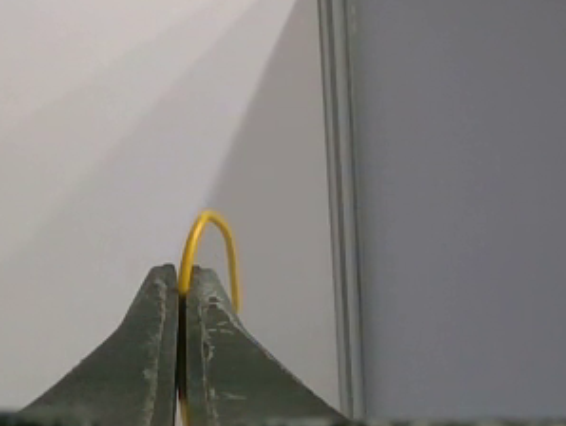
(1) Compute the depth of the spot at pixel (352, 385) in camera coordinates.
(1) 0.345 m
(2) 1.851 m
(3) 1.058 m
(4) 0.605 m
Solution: 3
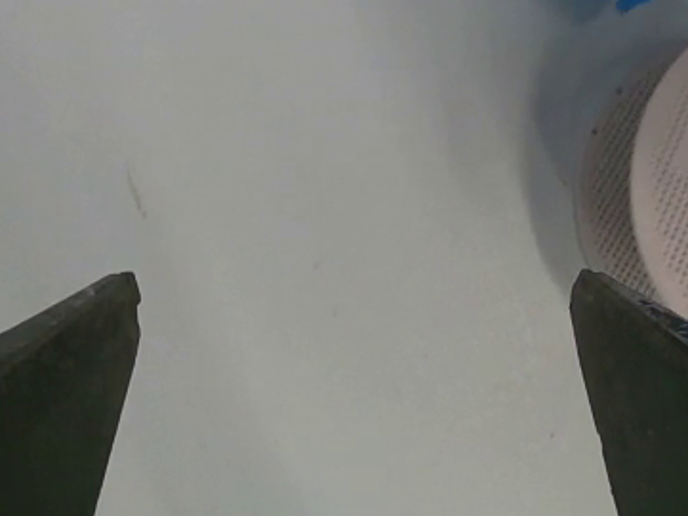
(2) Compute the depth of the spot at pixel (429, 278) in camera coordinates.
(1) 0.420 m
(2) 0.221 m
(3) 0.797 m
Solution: 1
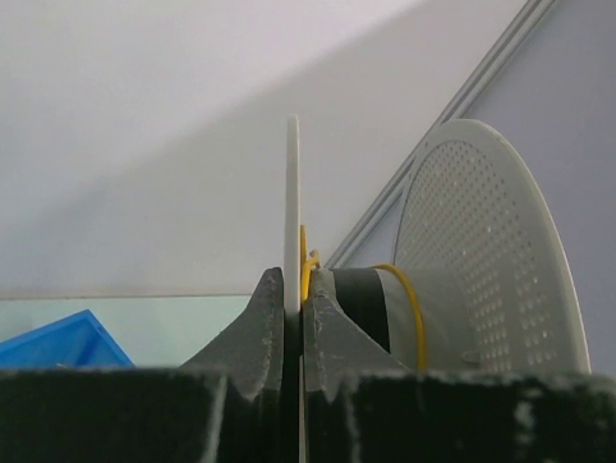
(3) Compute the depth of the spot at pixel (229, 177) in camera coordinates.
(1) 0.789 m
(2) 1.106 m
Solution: 1
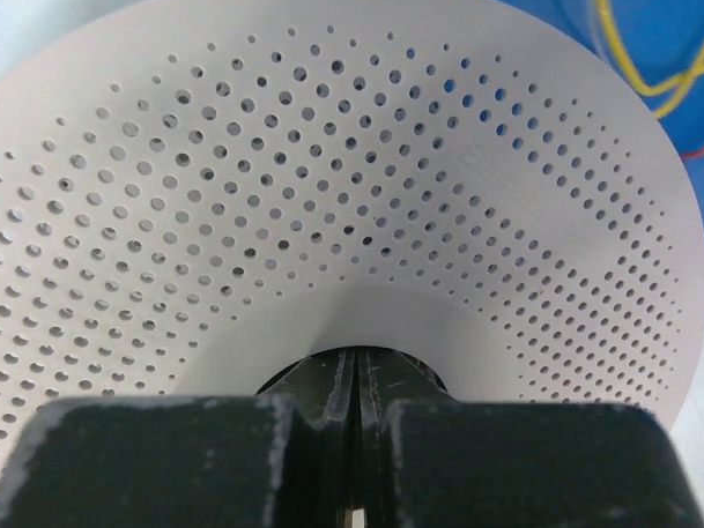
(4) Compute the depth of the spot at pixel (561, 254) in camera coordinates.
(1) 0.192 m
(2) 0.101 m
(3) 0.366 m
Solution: 2
